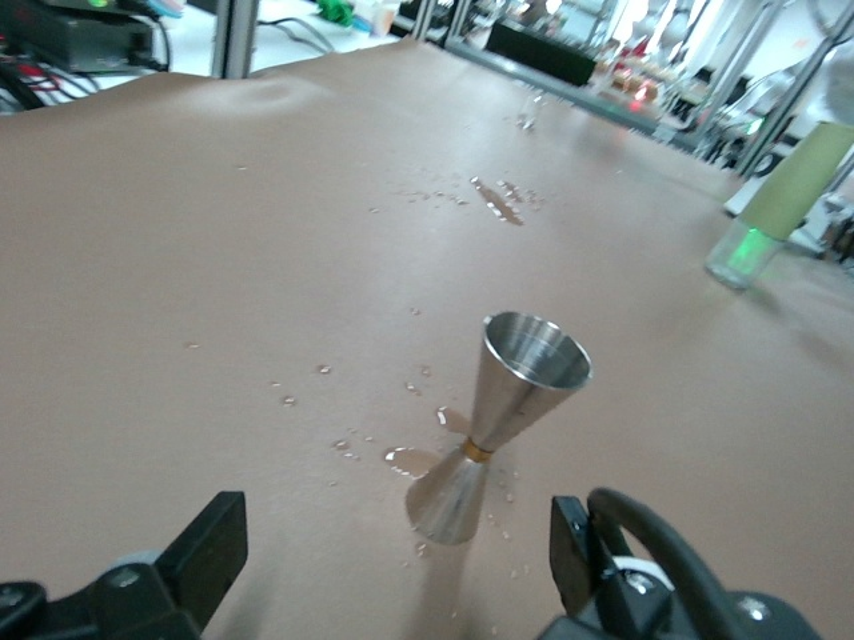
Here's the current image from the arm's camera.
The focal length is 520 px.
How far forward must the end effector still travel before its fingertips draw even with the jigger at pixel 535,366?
~6.8 cm
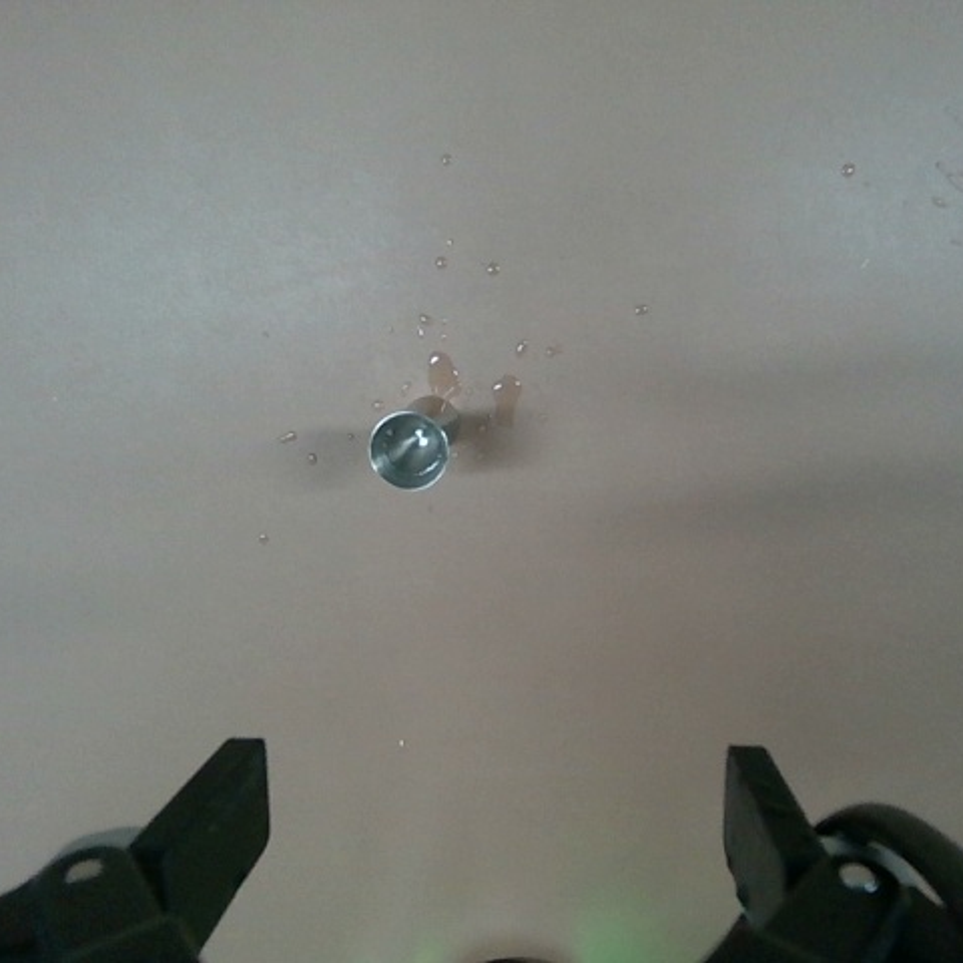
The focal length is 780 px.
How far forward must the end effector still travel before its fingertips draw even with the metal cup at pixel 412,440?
~31.0 cm
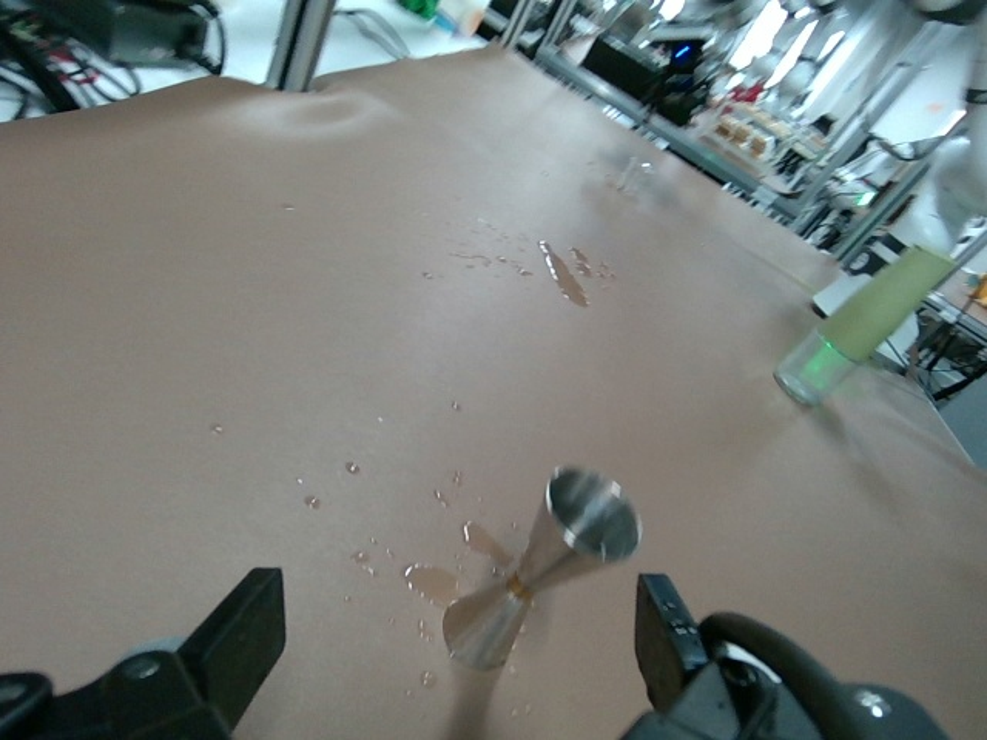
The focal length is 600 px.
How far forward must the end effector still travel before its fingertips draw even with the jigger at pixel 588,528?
~10.0 cm
